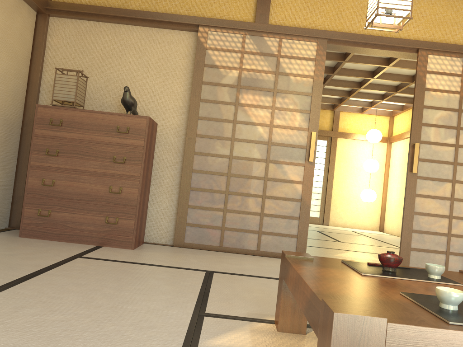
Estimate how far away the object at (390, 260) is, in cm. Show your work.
Opposite edges: (378, 259), (402, 259)
Real span ~ 10.3 cm
Apparent span = 402 - 378 = 24 px
Focal length ~ 400 px
Depth = focal length * real span / apparent span = 400 * 10.3 / 24 = 171.7 cm
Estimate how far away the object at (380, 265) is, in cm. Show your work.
Opposite edges: (367, 264), (409, 267)
Real span ~ 19.7 cm
Apparent span = sqrt((409 - 367)**2 + (267 - 264)**2) = 42 px
Depth = focal length * real span / apparent span = 400 * 19.7 / 42 = 187.6 cm
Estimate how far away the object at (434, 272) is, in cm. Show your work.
Opposite edges: (425, 268), (445, 268)
Real span ~ 8.2 cm
Apparent span = 445 - 425 = 20 px
Depth = focal length * real span / apparent span = 400 * 8.2 / 20 = 164.0 cm
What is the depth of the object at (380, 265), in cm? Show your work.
Opposite edges: (367, 264), (410, 267)
Real span ~ 19.6 cm
Apparent span = sqrt((410 - 367)**2 + (267 - 264)**2) = 43 px
Depth = focal length * real span / apparent span = 400 * 19.6 / 43 = 182.3 cm
